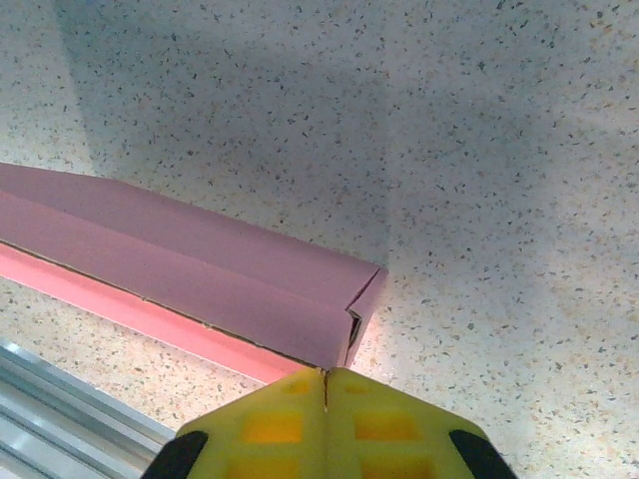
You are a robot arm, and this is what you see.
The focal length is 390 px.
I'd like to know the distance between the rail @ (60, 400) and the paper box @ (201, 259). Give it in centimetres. Approximately 26 centimeters.
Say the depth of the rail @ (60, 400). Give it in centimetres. I'd say 30 centimeters.
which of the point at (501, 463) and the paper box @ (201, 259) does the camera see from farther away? The paper box @ (201, 259) is the farther one.
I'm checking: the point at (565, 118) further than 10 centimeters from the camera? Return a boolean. True
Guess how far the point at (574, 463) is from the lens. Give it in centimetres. Approximately 22 centimeters.
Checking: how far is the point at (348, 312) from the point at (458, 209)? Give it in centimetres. approx 12 centimeters
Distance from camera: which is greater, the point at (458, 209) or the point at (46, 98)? Probably the point at (46, 98).
